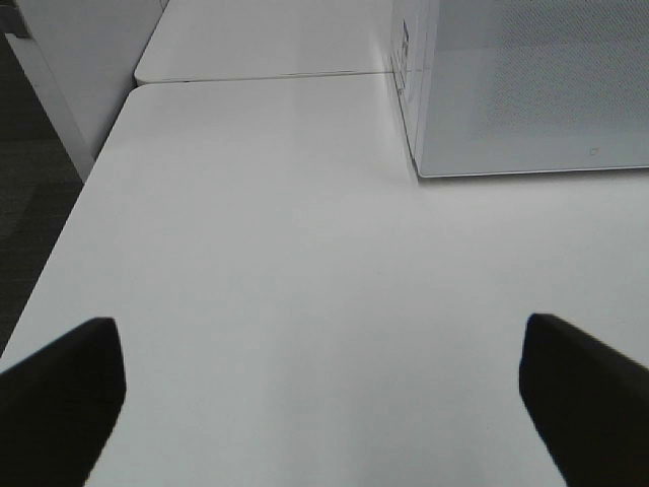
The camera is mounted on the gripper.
Image up/down needed from the gripper's centerline for the microwave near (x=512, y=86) - up
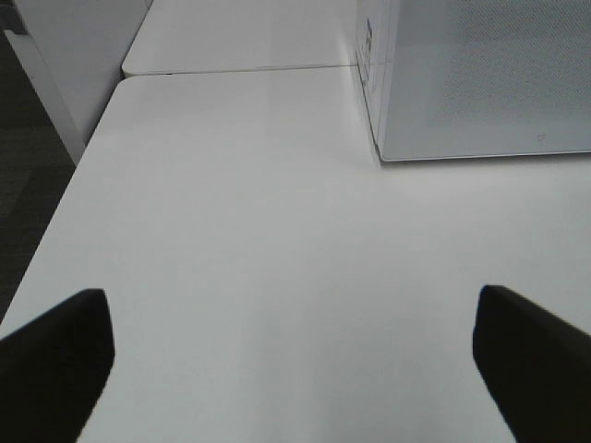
Image up/down needed from the gripper's centerline for the microwave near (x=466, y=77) - up
